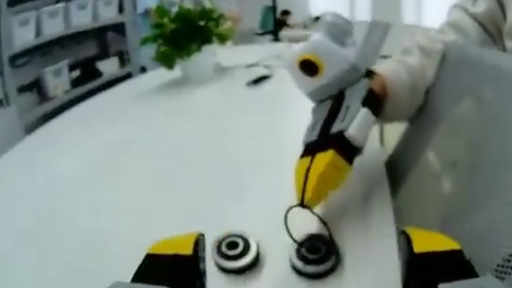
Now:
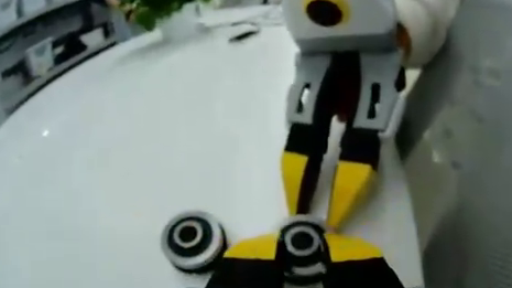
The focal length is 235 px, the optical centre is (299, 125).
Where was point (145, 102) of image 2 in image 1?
[177, 141]
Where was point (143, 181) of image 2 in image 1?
[186, 209]
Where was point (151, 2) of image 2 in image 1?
[172, 42]
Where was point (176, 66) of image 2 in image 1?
[200, 108]
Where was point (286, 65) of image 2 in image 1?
[299, 112]
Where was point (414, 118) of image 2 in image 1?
[403, 160]
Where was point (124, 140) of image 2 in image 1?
[163, 174]
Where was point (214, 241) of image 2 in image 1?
[251, 250]
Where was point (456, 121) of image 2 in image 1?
[434, 163]
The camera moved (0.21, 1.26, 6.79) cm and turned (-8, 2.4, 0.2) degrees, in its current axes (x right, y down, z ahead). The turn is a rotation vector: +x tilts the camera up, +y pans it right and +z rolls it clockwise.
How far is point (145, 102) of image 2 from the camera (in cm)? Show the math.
In image 1: (177, 141)
Lens distortion: too large to triangulate
Estimated depth ≈ 31.4 cm
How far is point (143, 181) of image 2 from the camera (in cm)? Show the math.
In image 1: (186, 209)
Lens distortion: too large to triangulate
Estimated depth ≈ 17.9 cm
